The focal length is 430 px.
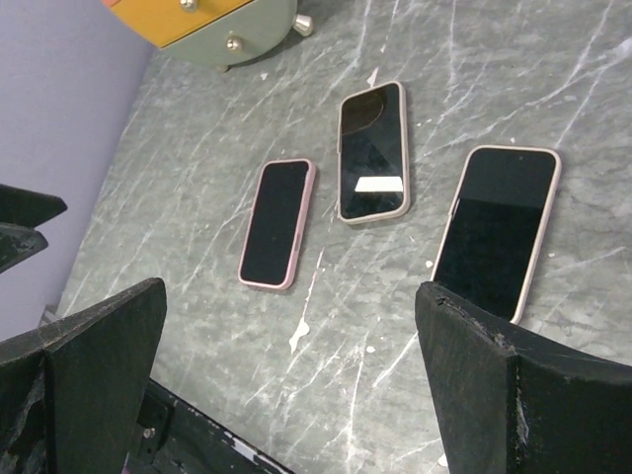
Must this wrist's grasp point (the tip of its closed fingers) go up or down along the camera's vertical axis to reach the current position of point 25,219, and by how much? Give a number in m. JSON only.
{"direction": "up", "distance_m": 0.032}

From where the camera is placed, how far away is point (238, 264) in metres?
0.520

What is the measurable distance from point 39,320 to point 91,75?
44.0cm

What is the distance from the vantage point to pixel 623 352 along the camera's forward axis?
297mm

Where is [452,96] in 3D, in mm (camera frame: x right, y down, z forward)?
(134, -139, 423)

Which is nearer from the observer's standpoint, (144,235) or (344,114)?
(344,114)

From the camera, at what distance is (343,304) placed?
42.6cm

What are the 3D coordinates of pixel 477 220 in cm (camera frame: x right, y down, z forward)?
(13.6, -1.4, 36.5)

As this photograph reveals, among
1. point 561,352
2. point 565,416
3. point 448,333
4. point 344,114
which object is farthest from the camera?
point 344,114

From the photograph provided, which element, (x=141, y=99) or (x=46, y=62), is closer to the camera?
(x=46, y=62)

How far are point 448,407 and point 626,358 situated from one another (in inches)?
10.07

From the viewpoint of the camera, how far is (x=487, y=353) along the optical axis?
0.090 m

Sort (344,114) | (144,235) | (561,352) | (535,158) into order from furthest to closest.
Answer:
(144,235) > (344,114) > (535,158) > (561,352)

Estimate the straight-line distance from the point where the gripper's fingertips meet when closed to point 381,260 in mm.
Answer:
277

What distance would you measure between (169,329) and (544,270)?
44.0 cm

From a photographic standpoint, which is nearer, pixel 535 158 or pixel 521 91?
pixel 535 158

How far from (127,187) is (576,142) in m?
0.637

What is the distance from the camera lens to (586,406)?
5.9 centimetres

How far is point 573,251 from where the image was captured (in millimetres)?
330

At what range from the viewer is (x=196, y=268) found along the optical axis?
561 millimetres

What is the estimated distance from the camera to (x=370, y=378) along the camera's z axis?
1.279 feet

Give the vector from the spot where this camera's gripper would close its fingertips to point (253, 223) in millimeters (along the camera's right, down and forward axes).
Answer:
(-66, -34, 358)

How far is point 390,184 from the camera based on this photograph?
0.420 metres

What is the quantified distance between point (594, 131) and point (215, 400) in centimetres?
45.3

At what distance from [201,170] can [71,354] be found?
0.547 metres

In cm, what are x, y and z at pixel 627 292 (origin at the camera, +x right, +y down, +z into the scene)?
(22.0, 3.9, 30.5)

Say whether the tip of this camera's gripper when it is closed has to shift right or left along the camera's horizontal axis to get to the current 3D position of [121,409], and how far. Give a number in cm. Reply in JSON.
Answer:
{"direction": "left", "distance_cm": 4.3}
